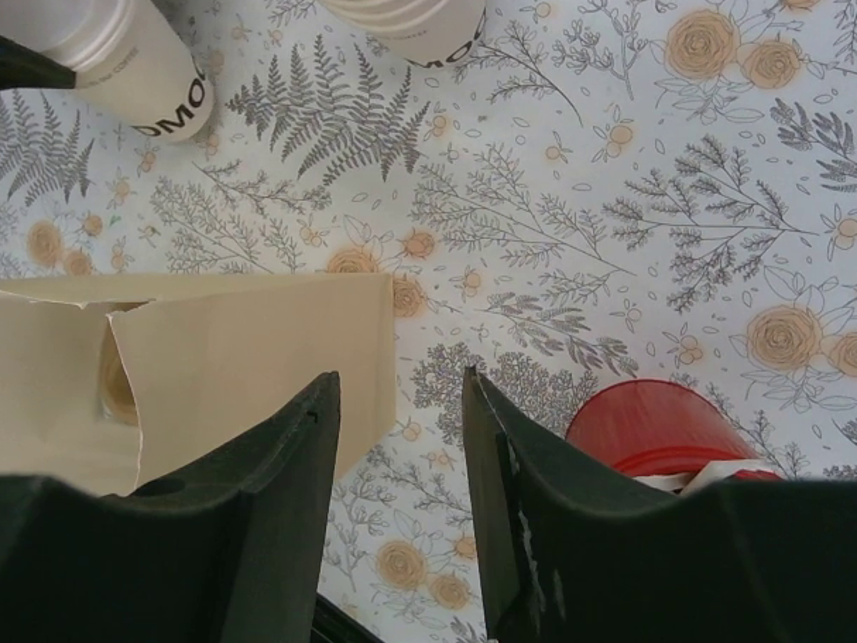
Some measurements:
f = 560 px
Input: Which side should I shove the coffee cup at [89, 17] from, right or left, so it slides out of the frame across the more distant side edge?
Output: left
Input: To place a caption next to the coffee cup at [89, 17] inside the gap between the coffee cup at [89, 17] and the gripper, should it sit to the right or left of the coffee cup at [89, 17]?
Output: right
